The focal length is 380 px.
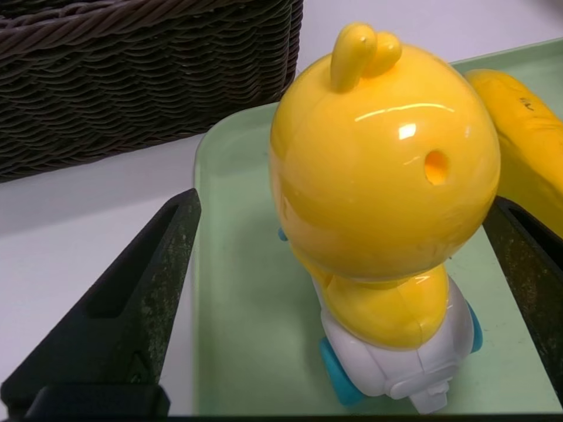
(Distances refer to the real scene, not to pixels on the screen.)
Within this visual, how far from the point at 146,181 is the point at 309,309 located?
137 millimetres

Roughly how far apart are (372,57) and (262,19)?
13.8 cm

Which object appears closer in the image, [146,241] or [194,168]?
[146,241]

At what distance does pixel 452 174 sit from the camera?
68 millimetres

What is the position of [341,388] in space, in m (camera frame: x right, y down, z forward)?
(0.020, 0.060, 0.125)

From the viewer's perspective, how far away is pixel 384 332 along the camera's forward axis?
108mm

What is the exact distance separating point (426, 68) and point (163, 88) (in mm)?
173

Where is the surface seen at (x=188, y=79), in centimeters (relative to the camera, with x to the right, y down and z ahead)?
(-4.9, -7.1, 20.8)

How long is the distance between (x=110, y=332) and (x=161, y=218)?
0.128 ft

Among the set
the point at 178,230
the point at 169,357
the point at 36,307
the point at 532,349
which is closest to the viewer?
the point at 178,230

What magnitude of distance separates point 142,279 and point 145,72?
15.1 centimetres

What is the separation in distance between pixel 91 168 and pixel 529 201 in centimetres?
25.6

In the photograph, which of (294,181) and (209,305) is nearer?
(294,181)

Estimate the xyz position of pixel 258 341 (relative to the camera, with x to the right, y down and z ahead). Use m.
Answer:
(-0.010, 0.056, 0.163)

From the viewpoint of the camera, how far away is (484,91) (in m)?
0.177

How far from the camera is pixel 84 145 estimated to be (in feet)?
0.805

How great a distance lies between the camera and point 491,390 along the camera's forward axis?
0.132 metres

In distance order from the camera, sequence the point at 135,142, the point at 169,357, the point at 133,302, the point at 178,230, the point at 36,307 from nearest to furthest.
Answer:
the point at 133,302 → the point at 178,230 → the point at 169,357 → the point at 36,307 → the point at 135,142

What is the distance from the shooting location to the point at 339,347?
0.402 feet

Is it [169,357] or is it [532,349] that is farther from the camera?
[169,357]

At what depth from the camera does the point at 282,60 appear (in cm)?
21.8

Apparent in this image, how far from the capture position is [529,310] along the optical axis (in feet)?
0.290

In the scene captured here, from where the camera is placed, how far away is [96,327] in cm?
6.9
